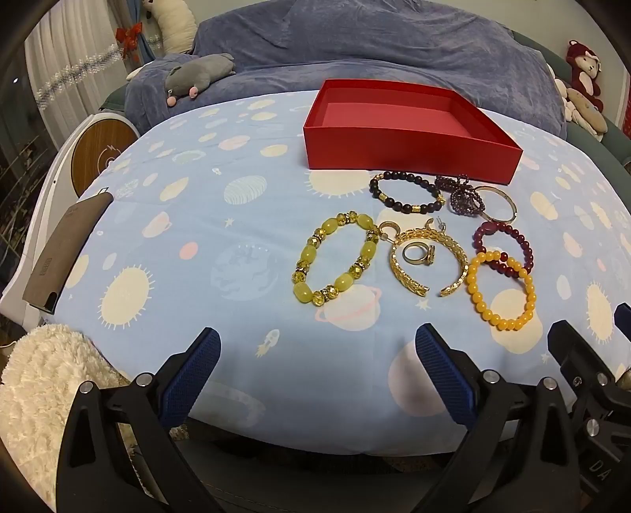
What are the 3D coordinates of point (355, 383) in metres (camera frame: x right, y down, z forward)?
(0.022, 0.070, 0.120)

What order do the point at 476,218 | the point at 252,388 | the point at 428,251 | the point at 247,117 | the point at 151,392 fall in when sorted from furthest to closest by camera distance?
1. the point at 247,117
2. the point at 476,218
3. the point at 428,251
4. the point at 252,388
5. the point at 151,392

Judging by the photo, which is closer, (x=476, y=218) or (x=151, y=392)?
(x=151, y=392)

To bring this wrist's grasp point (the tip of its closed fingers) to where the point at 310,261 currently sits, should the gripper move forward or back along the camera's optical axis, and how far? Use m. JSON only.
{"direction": "forward", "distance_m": 0.041}

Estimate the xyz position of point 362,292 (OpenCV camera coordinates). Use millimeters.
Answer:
(30, 23, 155)

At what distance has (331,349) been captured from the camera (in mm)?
134

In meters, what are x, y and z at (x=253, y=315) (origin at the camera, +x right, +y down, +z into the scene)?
(-0.040, 0.038, 0.151)

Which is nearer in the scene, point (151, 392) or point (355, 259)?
point (151, 392)

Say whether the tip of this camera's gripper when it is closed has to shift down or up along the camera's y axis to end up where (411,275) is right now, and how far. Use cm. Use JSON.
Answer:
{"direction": "up", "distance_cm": 2.2}

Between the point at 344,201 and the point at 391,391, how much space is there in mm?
155

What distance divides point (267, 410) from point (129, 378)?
110 mm

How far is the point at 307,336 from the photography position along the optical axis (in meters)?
0.140

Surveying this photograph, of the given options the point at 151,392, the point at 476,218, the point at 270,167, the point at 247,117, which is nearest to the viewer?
the point at 151,392

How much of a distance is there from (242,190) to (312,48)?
1253 millimetres

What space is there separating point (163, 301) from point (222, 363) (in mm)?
76

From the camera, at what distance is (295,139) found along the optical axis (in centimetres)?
29.5

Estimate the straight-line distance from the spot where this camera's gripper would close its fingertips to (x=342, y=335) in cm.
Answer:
2.1

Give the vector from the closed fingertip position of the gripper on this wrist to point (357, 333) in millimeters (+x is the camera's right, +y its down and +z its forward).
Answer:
(25, 11, 8)

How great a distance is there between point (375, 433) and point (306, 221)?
0.529 feet

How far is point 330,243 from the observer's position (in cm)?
18.3

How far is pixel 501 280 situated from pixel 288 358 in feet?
0.535

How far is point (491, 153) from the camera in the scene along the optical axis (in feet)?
0.615

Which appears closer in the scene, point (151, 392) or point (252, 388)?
point (151, 392)

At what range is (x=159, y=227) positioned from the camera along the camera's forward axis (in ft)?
0.708

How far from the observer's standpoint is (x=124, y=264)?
189mm

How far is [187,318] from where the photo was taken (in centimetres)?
15.1

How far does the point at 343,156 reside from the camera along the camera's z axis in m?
0.228
